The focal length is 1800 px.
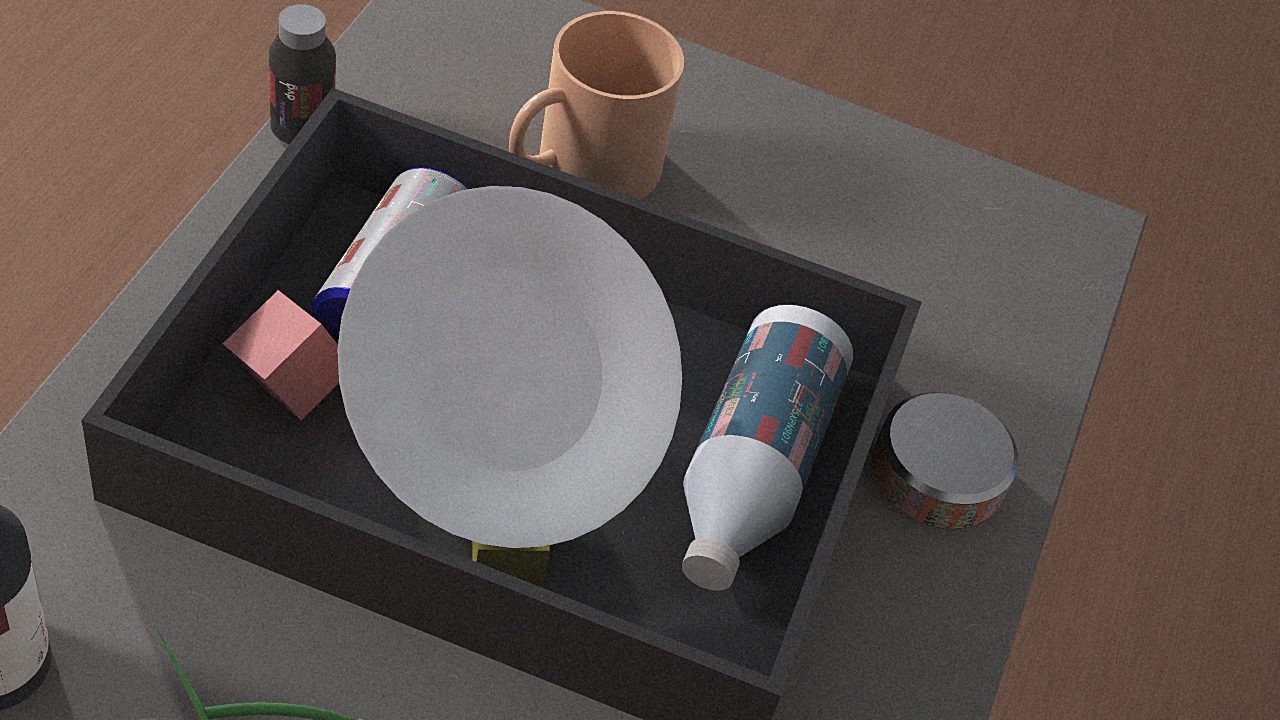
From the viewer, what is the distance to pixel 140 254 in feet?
7.298

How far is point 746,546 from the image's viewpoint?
39.99 inches

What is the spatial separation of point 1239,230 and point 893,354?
1.626 metres

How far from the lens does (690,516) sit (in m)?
1.036

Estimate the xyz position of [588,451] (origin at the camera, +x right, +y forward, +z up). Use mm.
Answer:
(-29, 1027, -52)

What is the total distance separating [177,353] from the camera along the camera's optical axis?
41.01 inches

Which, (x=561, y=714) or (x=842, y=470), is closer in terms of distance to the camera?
(x=561, y=714)

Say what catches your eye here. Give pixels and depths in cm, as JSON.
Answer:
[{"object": "mug", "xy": [602, 121], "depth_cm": 116.9}, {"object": "bottle", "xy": [762, 438], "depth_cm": 102.9}]

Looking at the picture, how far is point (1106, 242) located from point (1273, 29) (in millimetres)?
1768

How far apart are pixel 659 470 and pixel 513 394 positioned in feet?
0.391

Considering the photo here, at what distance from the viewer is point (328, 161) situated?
1.176 metres

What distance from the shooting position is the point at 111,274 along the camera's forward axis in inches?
86.53

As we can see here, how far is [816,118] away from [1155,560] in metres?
1.046

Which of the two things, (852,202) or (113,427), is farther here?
(852,202)

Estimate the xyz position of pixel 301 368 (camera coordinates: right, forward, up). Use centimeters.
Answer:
(-19.6, 104.1, -0.5)

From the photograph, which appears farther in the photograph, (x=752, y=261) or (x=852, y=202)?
(x=852, y=202)

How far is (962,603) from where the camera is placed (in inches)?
41.76

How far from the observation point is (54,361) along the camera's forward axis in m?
2.102
